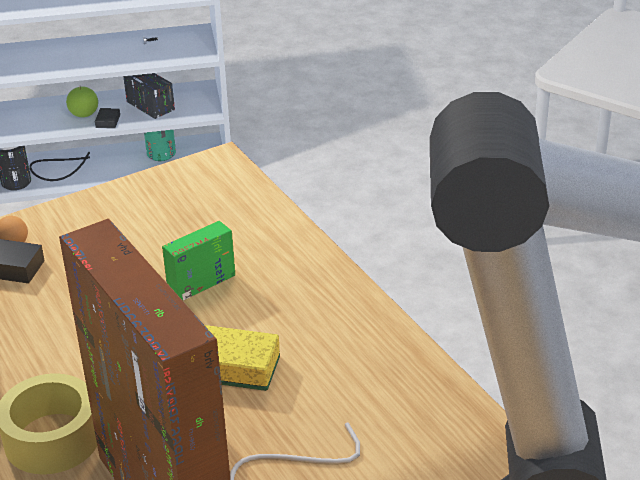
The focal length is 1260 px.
* **the spot at pixel (619, 232) camera range:** 3.6 feet
* **the box located at (199, 260) camera range:** 5.1 feet
* **the ball located at (13, 229) camera range:** 5.3 feet
* **the sponge located at (246, 357) camera range:** 4.7 feet
* **the spot at pixel (277, 169) camera range:** 10.9 feet
* **the spot at pixel (422, 165) camera range:** 10.9 feet
